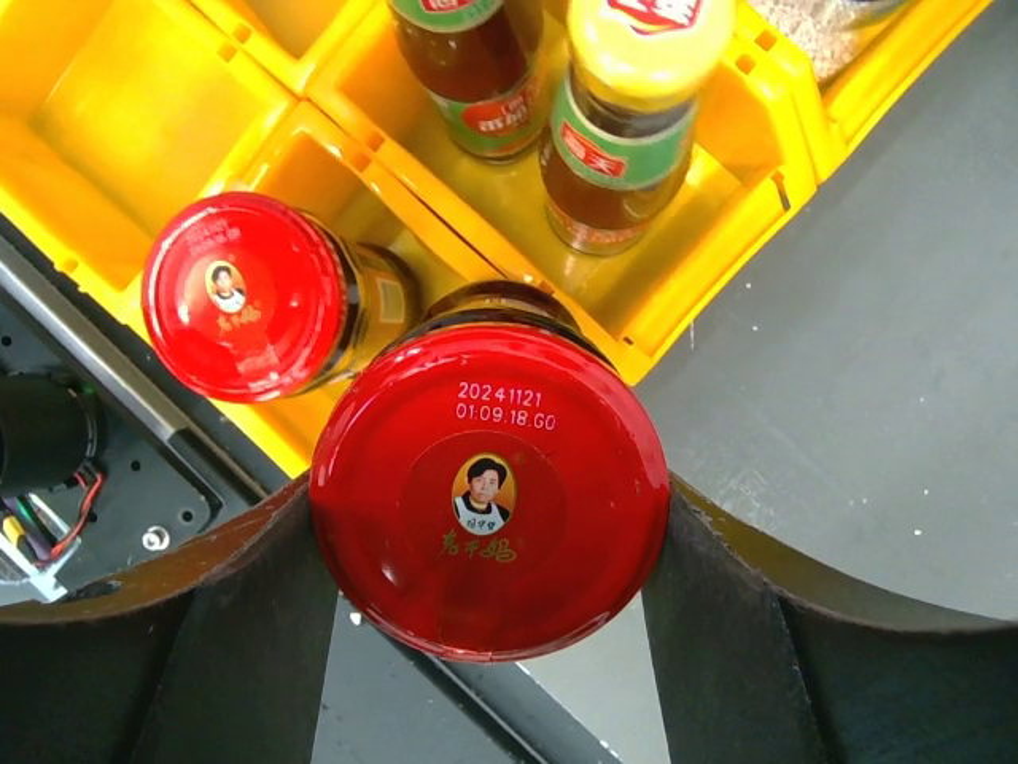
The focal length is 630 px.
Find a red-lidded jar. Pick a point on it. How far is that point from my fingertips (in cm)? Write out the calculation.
Where the fingertips would meet: at (493, 472), depth ≈ 14.9 cm
Red-lidded jar: at (489, 473), depth ≈ 11.1 cm
Ahead = object depth − fingertip depth = 11.1 − 14.9 = -3.8 cm
Right of the fingertips ≈ 0.0 cm
Down from the fingertips ≈ -0.5 cm
Straight-line distance = √(ahead² + right² + down²) = √((-3.8)² + 0.0² + (-0.5)²) = 3.8 cm
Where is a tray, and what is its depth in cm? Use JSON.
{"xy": [839, 112], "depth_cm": 25.4}
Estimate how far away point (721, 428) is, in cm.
31.3
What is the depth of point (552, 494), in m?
0.112
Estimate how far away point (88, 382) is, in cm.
34.1
